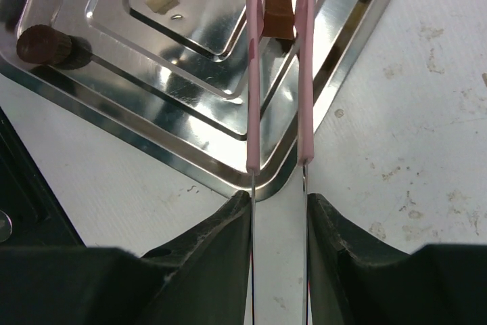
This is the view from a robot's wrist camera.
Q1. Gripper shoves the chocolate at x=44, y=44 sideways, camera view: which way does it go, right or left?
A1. Left.

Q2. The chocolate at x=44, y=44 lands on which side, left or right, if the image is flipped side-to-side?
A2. Right.

